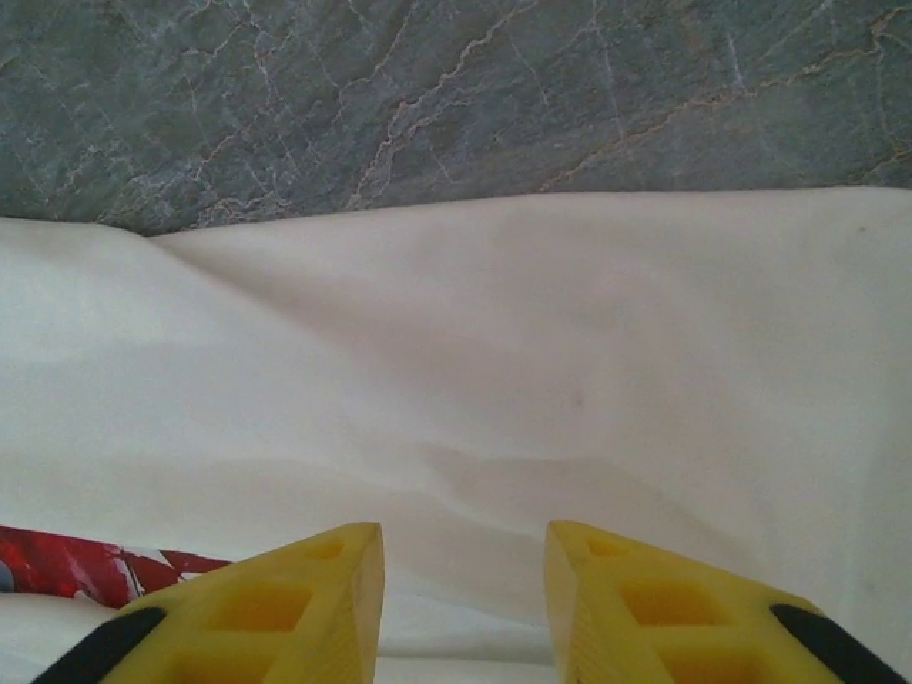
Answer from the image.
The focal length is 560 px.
Looking at the image, the red graphic is positioned relative to the cloth at x=673, y=371 in this vertical direction: down.
compared to the red graphic, the cloth at x=673, y=371 is more to the right in this shot.
